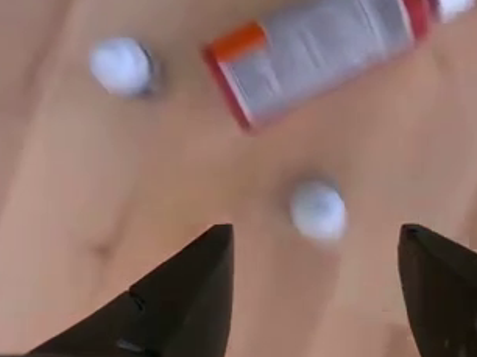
For a two-finger grasp, how wide is the small white-capped bottle near <317, 211>? Answer in a sentence. -> The width of the small white-capped bottle near <317, 211> is 2.2 centimeters.
Pick the farther one: the small white-capped bottle near <317, 211> or the orange-labelled bottle near <321, 31>. Answer in a sentence. -> Comparing how far the small white-capped bottle near <317, 211> and the orange-labelled bottle near <321, 31> are from the camera, the farther is the small white-capped bottle.
